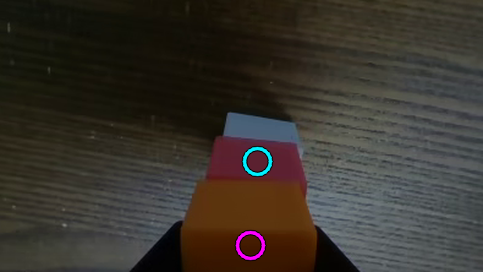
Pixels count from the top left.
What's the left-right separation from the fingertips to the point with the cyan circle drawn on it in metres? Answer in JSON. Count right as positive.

{"right_m": 0.003}

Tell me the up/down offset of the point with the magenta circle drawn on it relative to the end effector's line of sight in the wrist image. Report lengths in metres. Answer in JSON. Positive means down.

{"down_m": -0.017}

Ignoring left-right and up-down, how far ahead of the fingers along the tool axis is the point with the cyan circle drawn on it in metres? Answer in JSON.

{"value_m": 0.020}

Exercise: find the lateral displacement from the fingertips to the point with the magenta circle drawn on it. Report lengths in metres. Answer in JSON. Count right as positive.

{"right_m": 0.002}

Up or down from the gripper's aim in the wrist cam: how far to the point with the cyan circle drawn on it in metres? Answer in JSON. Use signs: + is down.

{"down_m": -0.012}

